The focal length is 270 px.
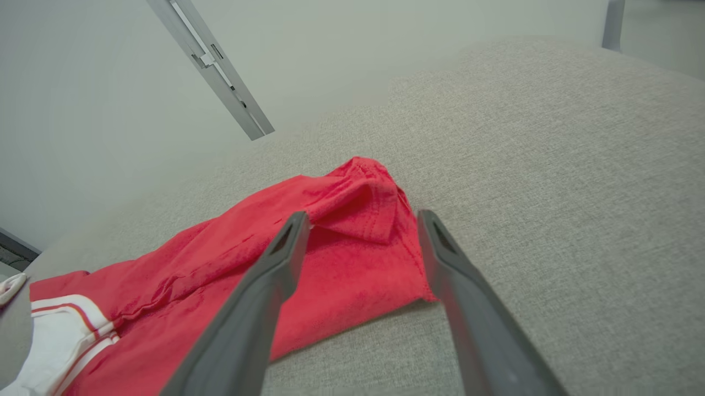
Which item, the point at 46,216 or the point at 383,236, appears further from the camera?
the point at 46,216

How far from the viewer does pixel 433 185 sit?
8.73 inches

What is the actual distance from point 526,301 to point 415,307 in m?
0.06

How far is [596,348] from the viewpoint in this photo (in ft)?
0.40

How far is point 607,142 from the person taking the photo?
0.628 ft

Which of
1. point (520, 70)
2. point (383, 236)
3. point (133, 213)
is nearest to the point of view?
point (383, 236)

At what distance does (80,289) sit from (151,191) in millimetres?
232

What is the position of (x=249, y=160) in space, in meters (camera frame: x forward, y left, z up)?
(0.387, 0.146, 0.052)

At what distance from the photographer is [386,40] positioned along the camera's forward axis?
0.66 meters

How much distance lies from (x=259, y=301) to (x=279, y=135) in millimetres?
382

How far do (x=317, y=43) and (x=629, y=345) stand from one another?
72.0 cm

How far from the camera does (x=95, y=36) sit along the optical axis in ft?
1.92

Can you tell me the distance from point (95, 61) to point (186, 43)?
0.755ft

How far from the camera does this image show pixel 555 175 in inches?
7.42

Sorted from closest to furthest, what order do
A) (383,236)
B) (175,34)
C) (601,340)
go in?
1. (601,340)
2. (383,236)
3. (175,34)

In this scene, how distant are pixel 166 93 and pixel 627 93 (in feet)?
2.83

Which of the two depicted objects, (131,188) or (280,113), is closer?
(280,113)

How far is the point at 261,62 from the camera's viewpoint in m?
0.66

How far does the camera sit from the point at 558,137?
0.21 meters

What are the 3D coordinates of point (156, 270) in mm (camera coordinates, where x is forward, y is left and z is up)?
(262, 191, -72)

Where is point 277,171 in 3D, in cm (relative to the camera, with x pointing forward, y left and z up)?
(32.8, 9.0, 3.1)

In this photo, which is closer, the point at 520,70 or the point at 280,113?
the point at 520,70

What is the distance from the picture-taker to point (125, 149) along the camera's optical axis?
0.76 metres
